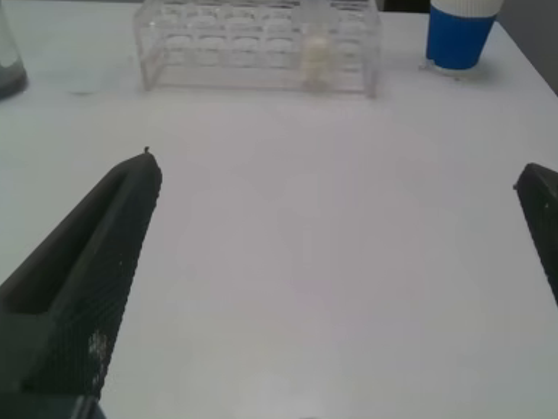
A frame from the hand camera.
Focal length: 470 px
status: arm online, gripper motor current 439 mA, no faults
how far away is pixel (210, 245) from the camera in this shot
Along the camera's viewing axis, pixel (210, 245) is 32.8 cm out.
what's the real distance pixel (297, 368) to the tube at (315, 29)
Between pixel (297, 368) and the tube at (315, 29), the distance is 33.2 cm.
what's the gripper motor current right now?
the gripper motor current is 439 mA.
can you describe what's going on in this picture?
two dark gripper fingers reach in from the left and right sides over a mostly empty area. a clear plastic rack sits at the back, with a blue and white cup off to the right. part of another object with a dark bottom shows at the left edge.
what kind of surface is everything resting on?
the things are on a plain, smooth white tabletop.
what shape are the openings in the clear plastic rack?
round
